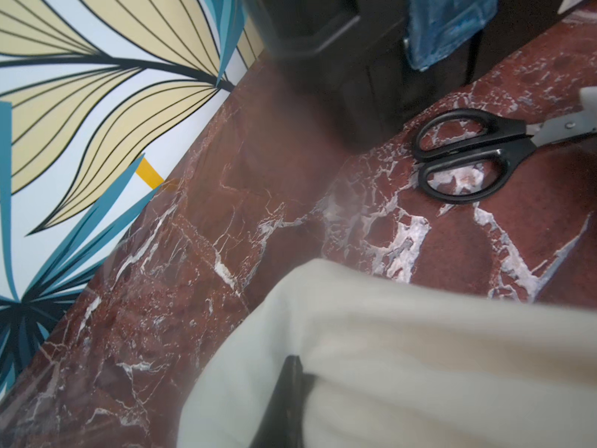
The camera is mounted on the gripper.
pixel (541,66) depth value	17 centimetres
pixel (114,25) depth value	23 centimetres
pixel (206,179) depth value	30 centimetres
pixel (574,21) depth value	17 centimetres
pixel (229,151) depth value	29 centimetres
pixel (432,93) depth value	18 centimetres
